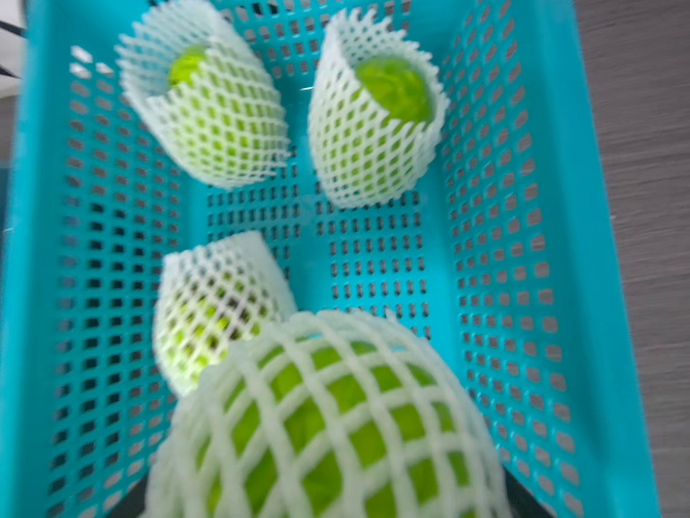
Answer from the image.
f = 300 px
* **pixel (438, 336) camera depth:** 21.0 cm
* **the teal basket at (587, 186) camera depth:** 11.4 cm
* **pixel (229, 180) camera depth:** 21.5 cm
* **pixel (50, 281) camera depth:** 14.8 cm
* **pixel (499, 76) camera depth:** 15.1 cm
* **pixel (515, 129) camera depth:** 14.2 cm
